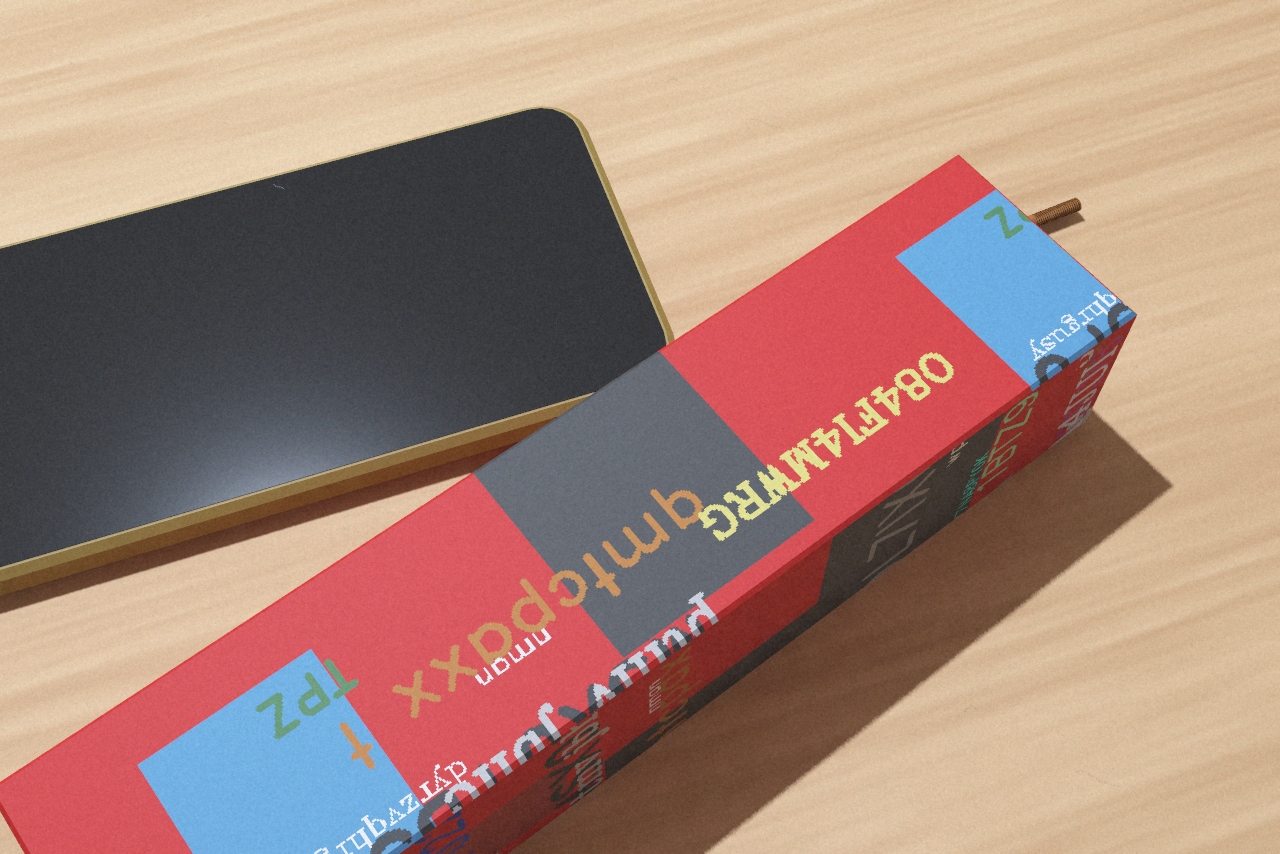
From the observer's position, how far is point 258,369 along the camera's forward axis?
303 mm

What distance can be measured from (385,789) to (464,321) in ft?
0.35

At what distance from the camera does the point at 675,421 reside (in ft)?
0.86

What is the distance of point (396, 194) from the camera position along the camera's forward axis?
32.4cm

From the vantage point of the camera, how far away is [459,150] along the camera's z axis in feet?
1.08

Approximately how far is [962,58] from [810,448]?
0.13 meters

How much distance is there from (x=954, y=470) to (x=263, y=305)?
0.451 feet

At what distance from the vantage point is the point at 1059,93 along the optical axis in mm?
348

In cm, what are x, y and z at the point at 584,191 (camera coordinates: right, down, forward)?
(-1.1, -4.8, 32.4)

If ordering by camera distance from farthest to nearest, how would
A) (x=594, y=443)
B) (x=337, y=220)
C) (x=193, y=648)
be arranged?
(x=337, y=220), (x=193, y=648), (x=594, y=443)

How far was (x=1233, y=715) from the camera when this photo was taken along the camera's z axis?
276mm

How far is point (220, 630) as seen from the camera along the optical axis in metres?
0.28

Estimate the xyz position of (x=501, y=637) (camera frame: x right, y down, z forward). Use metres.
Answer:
(-0.021, 0.032, 0.243)

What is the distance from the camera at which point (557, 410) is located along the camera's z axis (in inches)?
11.78

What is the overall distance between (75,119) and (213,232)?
0.05m

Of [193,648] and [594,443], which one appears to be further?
[193,648]

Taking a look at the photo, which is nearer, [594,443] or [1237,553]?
[594,443]

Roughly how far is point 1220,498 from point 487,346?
14.2 centimetres

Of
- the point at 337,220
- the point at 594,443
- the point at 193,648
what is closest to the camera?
the point at 594,443

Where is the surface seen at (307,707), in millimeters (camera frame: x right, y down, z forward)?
(-50, 42, 238)

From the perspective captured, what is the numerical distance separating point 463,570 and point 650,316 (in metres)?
0.08

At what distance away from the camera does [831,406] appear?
26.4 cm

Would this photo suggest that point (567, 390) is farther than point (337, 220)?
No
